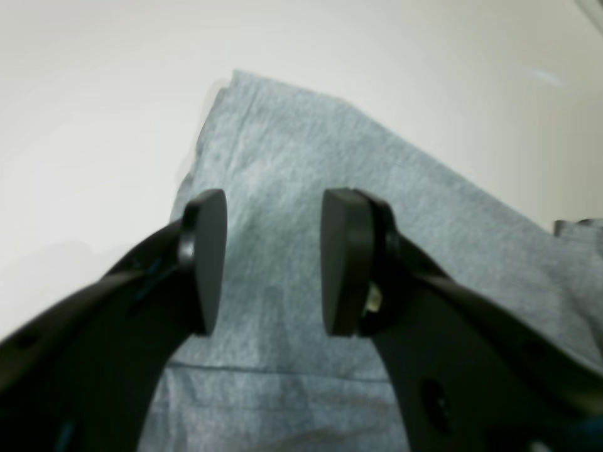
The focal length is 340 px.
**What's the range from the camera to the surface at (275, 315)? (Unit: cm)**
22.1 cm

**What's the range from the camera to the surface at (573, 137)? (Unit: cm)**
40.0 cm

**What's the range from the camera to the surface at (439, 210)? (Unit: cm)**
29.6 cm

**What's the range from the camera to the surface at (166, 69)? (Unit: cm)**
22.4 cm

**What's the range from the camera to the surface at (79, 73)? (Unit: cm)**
20.1 cm

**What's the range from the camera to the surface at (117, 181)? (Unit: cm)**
19.9 cm

